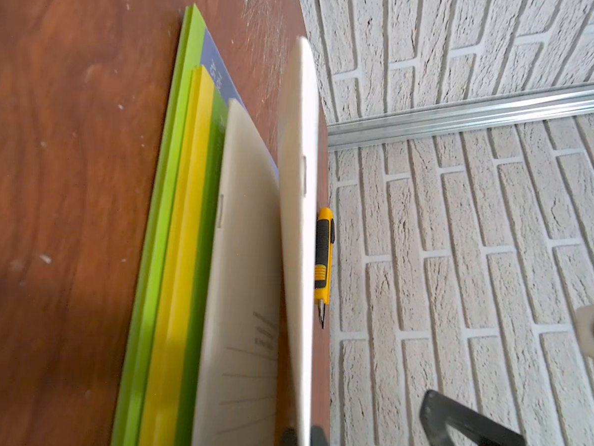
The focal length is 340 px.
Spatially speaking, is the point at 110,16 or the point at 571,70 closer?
the point at 110,16

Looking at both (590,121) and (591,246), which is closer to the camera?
(591,246)

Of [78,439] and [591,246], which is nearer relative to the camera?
[78,439]

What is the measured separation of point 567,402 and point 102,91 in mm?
558

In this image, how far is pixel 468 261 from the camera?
1.688ft

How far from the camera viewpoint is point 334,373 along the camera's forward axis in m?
0.485

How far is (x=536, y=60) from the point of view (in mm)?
558

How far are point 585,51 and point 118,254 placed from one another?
2.374 feet

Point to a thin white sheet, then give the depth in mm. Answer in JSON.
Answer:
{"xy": [299, 195], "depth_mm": 73}

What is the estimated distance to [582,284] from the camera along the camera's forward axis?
0.461m

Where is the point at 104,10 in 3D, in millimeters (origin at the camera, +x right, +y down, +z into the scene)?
(-57, -59, 106)

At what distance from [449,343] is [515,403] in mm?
100

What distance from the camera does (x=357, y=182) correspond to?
24.97 inches

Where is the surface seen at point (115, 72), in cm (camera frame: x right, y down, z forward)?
(-5.5, -4.3, 10.8)

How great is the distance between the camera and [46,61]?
0.281 ft

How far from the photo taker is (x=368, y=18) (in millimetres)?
510

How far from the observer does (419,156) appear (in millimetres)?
627

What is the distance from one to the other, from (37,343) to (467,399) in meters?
0.498
